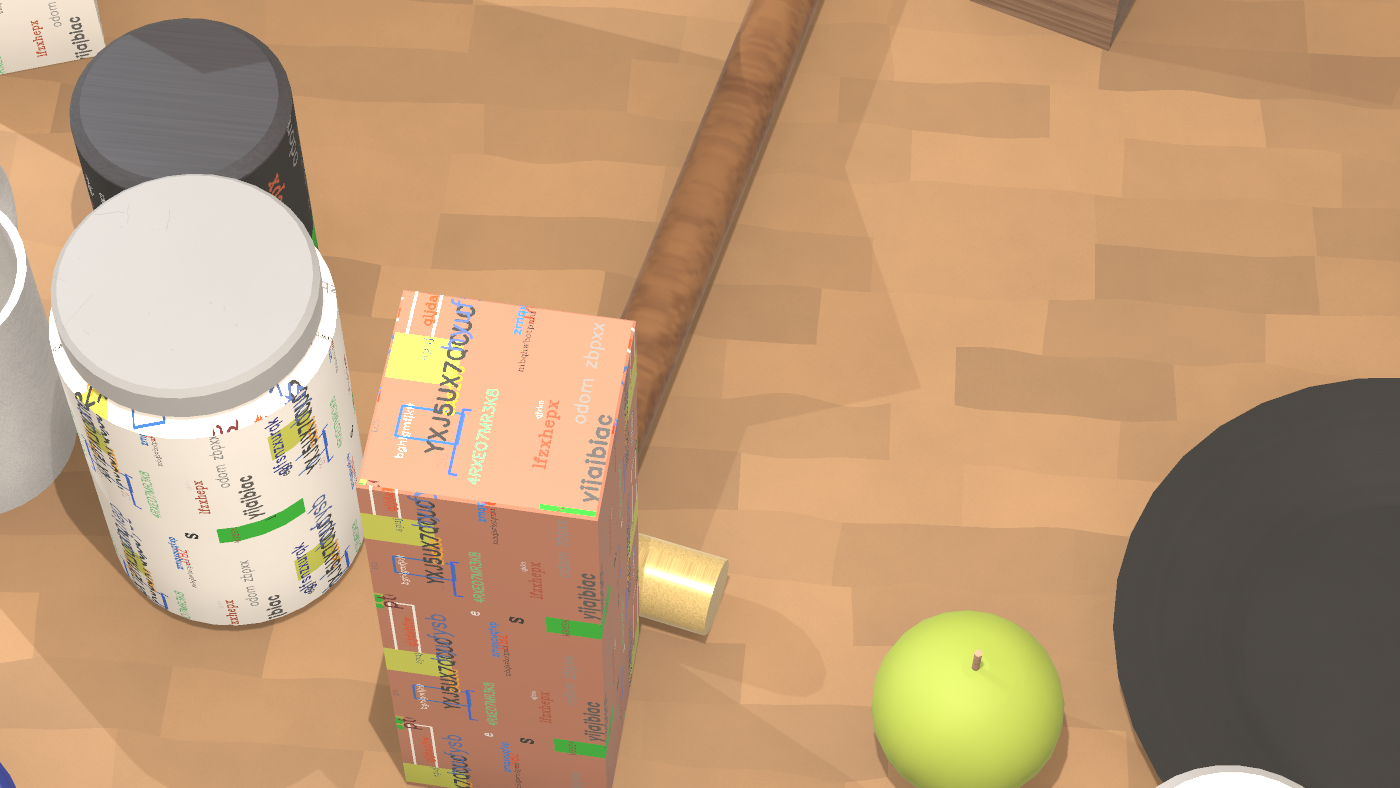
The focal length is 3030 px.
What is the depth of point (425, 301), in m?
0.862
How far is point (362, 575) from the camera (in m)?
1.043
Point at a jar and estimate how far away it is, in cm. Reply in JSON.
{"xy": [211, 396], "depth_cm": 90.8}
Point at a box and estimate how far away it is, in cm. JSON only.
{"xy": [505, 540], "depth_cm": 84.5}
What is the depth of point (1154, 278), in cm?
111.1
